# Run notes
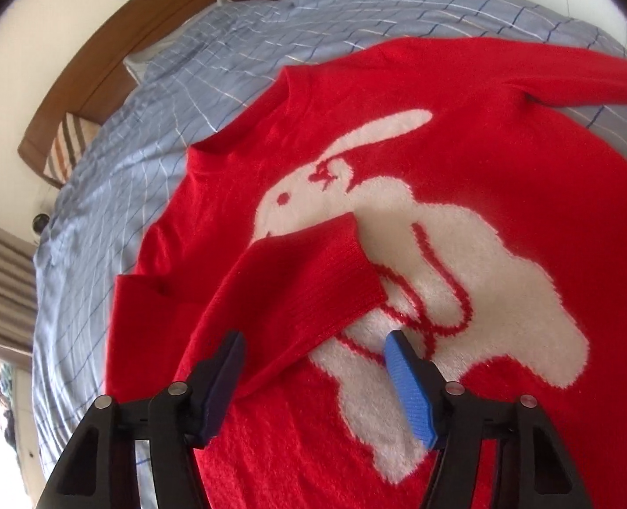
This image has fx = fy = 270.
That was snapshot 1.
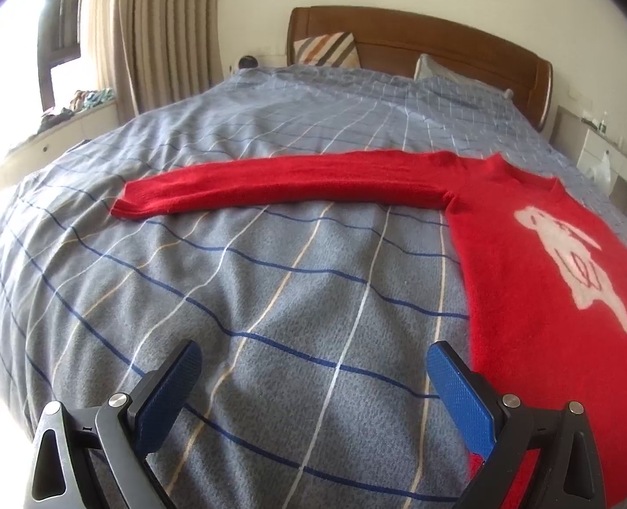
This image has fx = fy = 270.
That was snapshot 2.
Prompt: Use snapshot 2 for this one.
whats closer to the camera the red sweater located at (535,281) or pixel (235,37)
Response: The nearer one is the red sweater located at (535,281).

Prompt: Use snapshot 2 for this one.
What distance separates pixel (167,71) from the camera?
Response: I'd say 139.1 cm.

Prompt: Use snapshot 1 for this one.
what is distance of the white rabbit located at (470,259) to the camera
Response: It's 10.9 cm away.

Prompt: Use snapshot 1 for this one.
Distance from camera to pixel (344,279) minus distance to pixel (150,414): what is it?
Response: 6.9 cm more distance.

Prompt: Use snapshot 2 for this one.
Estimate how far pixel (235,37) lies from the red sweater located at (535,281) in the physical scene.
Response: Roughly 244.0 cm in a straight line.

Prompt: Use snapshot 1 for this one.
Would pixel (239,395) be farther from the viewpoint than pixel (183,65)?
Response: Nope.

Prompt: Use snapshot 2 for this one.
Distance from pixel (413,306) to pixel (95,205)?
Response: 30.5 cm

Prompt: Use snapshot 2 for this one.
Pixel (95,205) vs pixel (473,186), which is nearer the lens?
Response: Pixel (95,205).

